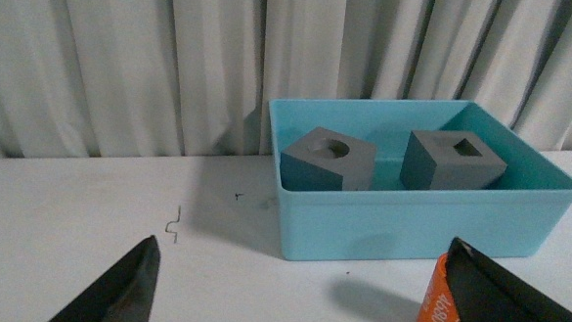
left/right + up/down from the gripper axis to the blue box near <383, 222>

right 123 mm; down 192 mm

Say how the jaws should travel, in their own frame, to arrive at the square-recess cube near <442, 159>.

right 218 mm; down 170 mm; forward 338 mm

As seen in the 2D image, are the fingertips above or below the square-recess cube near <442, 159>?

below

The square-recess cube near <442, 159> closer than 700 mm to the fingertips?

yes

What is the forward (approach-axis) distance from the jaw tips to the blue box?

243 mm

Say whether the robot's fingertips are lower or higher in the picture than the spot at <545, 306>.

higher

